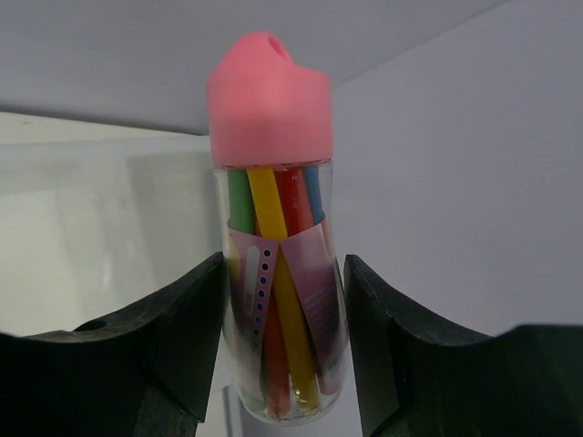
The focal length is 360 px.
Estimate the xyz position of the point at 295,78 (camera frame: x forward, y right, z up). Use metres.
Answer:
(0.105, -0.001, 0.040)

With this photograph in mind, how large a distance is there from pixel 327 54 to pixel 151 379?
0.177 m

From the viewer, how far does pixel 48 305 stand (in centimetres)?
21.8

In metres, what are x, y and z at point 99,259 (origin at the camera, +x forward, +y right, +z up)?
(0.238, -0.134, -0.030)

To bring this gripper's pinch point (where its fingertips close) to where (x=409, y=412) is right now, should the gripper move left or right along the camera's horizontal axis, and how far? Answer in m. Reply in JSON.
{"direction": "right", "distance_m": 0.027}

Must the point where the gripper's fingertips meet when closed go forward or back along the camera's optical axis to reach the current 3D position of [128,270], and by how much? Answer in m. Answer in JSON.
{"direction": "forward", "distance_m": 0.043}

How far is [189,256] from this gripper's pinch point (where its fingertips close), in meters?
0.155

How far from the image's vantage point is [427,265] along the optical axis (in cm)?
20.6

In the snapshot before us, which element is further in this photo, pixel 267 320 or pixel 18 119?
pixel 18 119

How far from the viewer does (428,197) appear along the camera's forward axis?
20.3 centimetres

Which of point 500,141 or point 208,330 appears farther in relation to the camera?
point 500,141

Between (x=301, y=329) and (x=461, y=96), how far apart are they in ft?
0.484

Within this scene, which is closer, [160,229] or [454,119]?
[454,119]

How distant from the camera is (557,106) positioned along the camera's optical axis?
0.514 feet

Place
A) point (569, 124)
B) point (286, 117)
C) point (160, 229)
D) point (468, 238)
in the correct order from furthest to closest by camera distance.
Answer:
point (160, 229)
point (468, 238)
point (569, 124)
point (286, 117)

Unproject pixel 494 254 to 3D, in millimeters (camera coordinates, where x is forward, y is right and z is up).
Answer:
(180, 99, -20)

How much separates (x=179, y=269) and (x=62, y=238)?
0.082 meters

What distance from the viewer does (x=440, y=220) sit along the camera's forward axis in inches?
7.83

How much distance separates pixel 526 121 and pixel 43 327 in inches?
11.35

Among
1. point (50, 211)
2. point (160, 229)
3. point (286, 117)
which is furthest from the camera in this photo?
point (160, 229)

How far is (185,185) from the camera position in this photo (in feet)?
0.914

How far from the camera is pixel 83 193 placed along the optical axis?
188 mm

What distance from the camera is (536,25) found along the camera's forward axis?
0.159 m

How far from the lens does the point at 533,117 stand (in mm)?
163

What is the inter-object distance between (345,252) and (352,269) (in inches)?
4.97

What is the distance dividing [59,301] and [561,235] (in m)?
0.279

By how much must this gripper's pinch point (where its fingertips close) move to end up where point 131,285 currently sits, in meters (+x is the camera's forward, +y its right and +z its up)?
(0.043, -0.085, -0.019)
